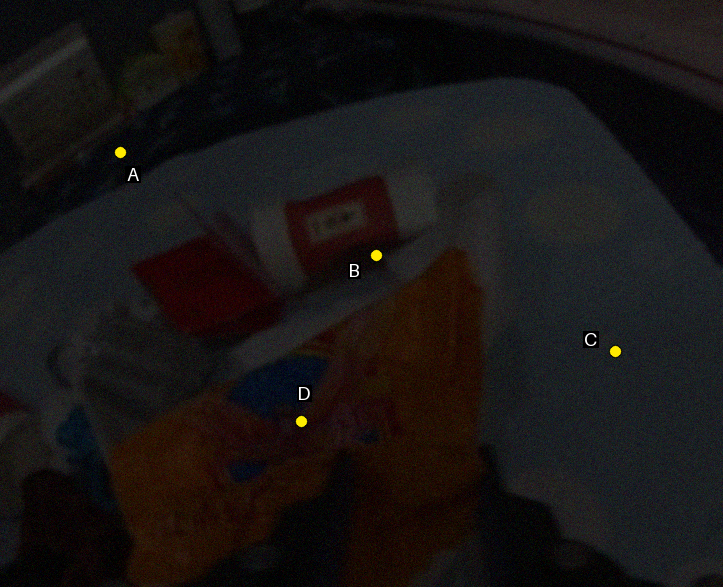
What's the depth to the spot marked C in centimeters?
18.1cm.
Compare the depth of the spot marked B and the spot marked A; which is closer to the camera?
The spot marked B.
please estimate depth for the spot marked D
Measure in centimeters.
15.1cm.
